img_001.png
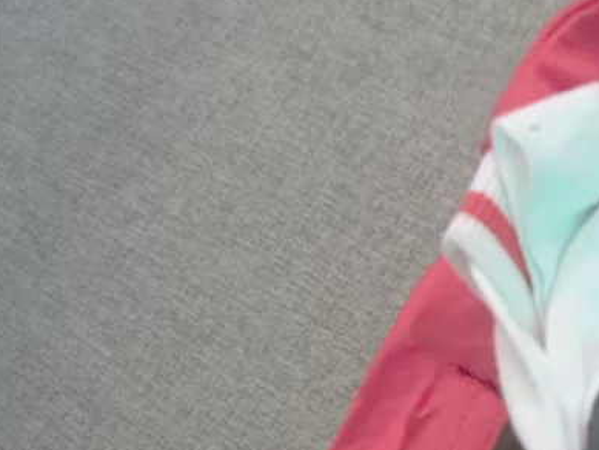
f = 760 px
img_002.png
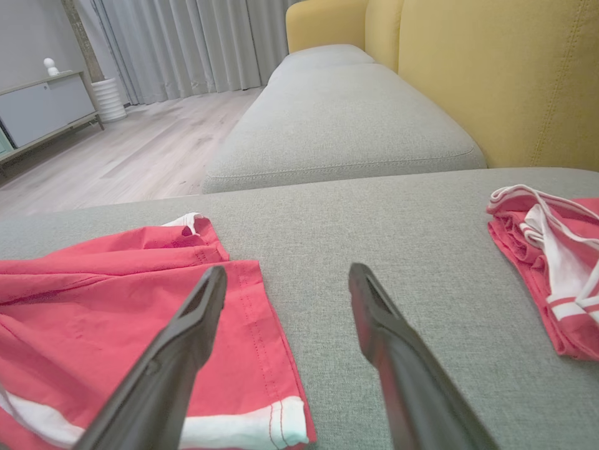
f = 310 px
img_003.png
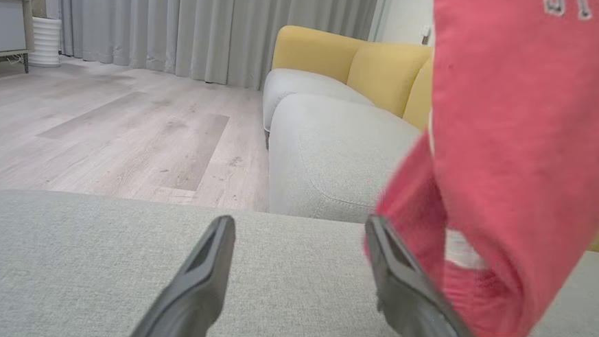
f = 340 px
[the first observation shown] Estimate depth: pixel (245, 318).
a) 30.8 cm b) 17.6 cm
b) 17.6 cm
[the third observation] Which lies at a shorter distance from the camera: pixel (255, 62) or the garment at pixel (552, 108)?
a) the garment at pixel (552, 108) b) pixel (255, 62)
a) the garment at pixel (552, 108)
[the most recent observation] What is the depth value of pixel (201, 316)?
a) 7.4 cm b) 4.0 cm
a) 7.4 cm
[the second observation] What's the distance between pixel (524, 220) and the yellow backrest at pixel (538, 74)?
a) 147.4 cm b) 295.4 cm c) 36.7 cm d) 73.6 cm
c) 36.7 cm
